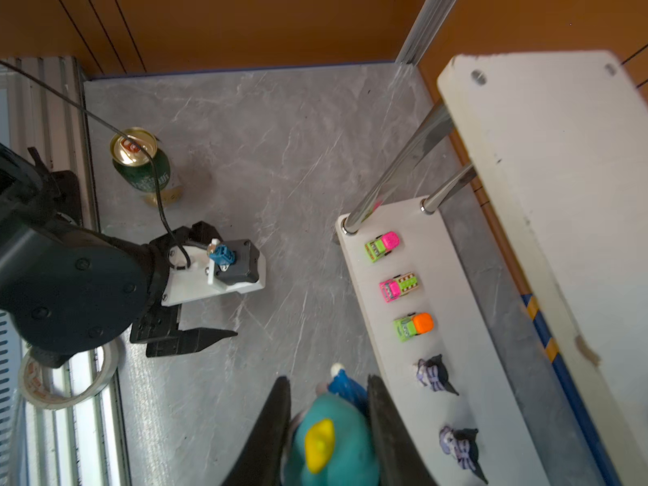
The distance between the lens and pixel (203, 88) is 20.8in.
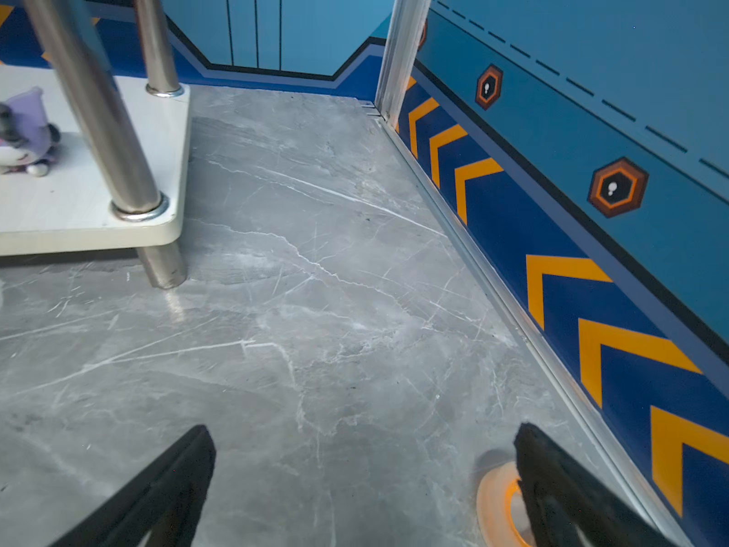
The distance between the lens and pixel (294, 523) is 6.6in.
